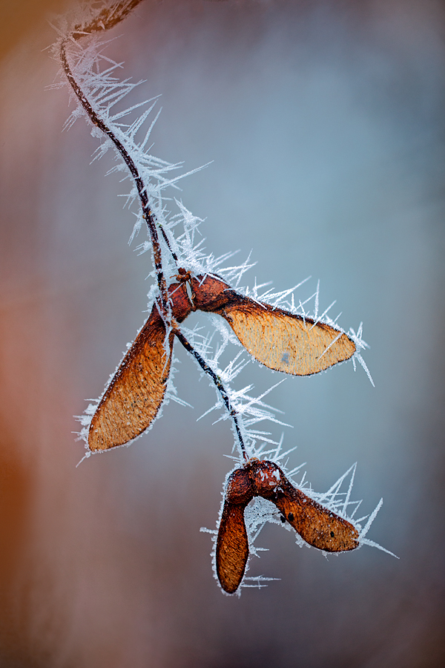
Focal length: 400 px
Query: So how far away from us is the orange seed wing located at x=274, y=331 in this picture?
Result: 70mm
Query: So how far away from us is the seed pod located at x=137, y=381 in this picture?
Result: 71mm
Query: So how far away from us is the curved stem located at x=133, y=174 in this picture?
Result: 76mm
